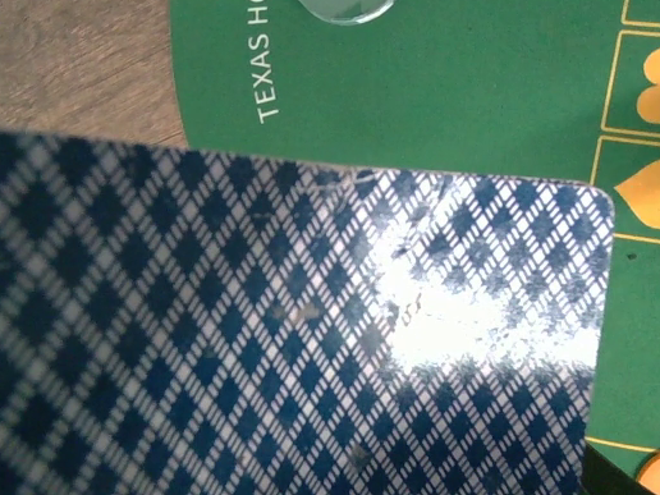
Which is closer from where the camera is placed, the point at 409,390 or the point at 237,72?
the point at 409,390

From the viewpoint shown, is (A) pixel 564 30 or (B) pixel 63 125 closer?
(A) pixel 564 30

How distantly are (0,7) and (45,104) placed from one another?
6.1 centimetres

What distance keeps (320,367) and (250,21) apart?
0.772 ft

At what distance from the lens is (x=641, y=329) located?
21.8 centimetres

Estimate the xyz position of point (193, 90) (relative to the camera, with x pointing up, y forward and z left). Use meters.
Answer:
(0.081, 0.260, 0.070)

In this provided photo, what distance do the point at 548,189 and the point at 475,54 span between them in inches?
7.52

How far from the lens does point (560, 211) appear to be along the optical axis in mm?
54

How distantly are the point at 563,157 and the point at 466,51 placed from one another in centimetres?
6.5

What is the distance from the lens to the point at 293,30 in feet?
0.794

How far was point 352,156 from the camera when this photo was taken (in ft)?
0.795

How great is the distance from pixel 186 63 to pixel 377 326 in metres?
0.245

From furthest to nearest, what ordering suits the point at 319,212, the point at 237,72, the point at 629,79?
the point at 237,72
the point at 629,79
the point at 319,212

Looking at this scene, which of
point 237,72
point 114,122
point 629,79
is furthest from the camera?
point 114,122

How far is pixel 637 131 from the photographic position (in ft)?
0.680

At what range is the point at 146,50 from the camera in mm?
267

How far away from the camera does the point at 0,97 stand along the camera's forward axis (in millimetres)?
296

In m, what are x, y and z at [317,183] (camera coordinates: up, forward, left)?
(0.006, 0.049, 0.001)

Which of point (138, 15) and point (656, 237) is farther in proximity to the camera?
point (138, 15)

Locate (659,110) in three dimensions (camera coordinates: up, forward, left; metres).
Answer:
(0.059, 0.204, -0.142)

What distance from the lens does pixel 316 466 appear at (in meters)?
0.053

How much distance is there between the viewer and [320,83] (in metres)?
0.242

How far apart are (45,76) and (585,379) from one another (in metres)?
0.318
